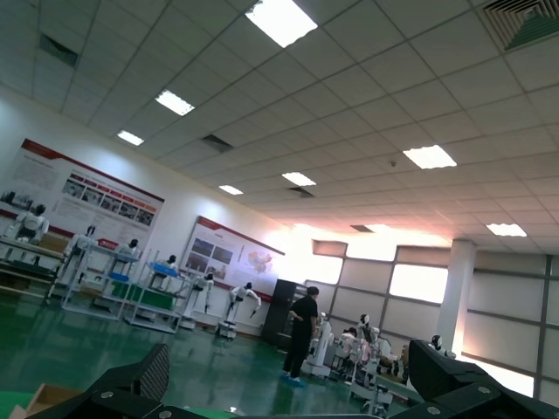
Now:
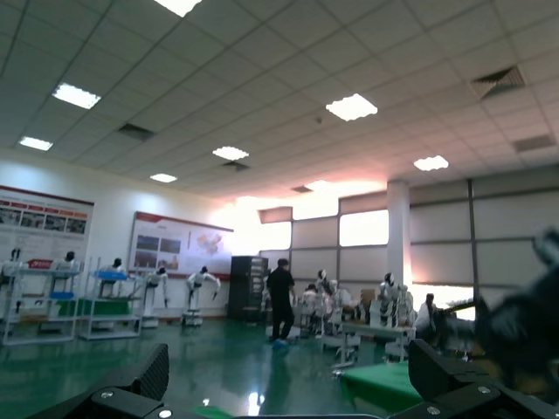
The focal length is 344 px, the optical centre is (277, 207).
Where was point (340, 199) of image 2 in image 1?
[398, 246]
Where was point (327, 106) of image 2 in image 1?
[405, 152]
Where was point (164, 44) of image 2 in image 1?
[261, 69]
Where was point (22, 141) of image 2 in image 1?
[119, 134]
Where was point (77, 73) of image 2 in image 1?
[180, 84]
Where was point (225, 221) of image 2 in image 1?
[279, 243]
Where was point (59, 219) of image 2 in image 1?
[132, 208]
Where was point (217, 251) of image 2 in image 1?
[264, 271]
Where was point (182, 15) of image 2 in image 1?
[283, 46]
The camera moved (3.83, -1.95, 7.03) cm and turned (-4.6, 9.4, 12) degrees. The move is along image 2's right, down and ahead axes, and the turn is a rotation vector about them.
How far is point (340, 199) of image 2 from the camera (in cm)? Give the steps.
Same point in image 1: (398, 246)
Lens distortion: small
Without the rotation = (398, 246) rotated by (4.6, -9.4, -12) degrees = (340, 198)
Parallax in y = 198 - 199 = -1 px, too small to triangulate
Depth ≈ 930.1 cm
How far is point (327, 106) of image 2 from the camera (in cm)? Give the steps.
Same point in image 1: (405, 152)
Lens distortion: small
Without the rotation = (405, 152) rotated by (4.6, -9.4, -12) degrees = (330, 107)
Parallax in x = 330 - 327 = 3 px, too small to triangulate
Depth ≈ 496.5 cm
